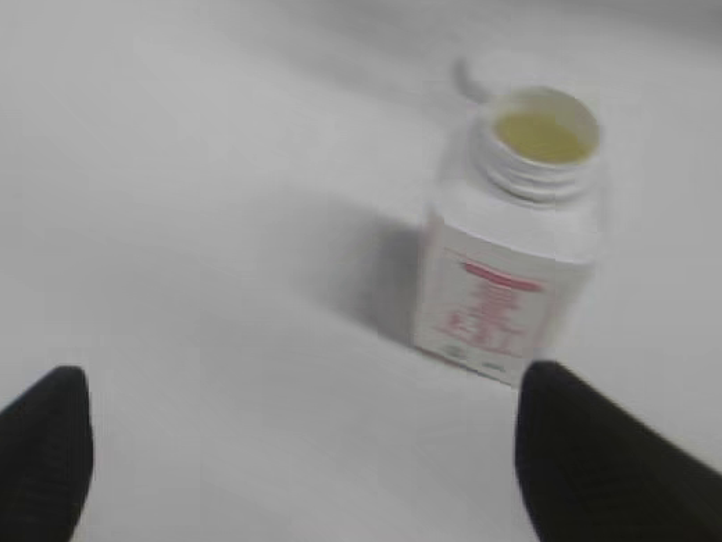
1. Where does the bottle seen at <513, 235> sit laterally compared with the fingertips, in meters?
Right: 0.070 m.
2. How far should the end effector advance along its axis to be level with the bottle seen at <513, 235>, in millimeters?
Around 108 mm.
